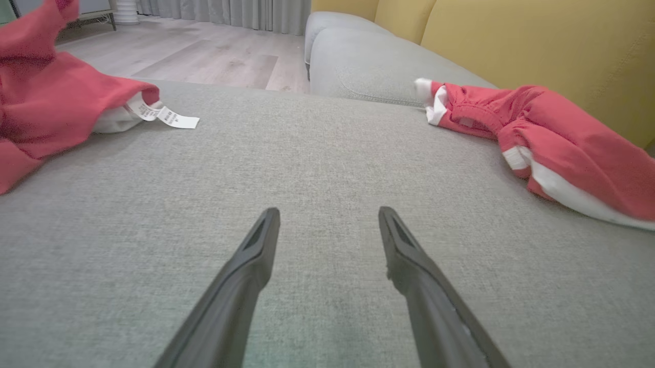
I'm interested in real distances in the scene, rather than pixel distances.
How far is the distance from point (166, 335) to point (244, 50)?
8.129 ft

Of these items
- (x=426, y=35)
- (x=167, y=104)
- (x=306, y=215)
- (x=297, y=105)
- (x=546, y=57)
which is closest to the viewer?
(x=306, y=215)

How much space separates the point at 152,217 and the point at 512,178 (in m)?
0.303

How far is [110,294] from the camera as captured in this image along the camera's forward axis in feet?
0.388

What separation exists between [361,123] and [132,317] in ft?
0.864

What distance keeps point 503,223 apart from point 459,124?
0.163 m

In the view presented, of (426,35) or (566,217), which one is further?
(426,35)

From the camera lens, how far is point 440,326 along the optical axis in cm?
6.0

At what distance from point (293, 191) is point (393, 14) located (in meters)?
2.236

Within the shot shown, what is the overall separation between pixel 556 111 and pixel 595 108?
0.576 meters

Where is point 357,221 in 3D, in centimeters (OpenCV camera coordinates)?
(2.0, 1.8, 17.2)

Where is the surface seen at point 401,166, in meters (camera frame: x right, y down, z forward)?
(0.066, -0.026, 0.227)

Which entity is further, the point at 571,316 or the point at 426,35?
the point at 426,35

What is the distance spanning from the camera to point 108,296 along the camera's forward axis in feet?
0.386

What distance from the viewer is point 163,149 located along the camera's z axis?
0.671ft

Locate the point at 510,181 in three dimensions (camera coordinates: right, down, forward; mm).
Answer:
(174, -13, 235)

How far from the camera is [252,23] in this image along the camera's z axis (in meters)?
3.061

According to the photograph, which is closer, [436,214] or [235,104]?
[436,214]

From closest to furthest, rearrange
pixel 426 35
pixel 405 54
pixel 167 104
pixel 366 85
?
pixel 167 104 → pixel 366 85 → pixel 405 54 → pixel 426 35

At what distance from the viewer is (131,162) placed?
0.187 metres

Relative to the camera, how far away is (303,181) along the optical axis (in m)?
0.195

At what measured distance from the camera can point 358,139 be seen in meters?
0.257

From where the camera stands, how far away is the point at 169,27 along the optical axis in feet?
8.166
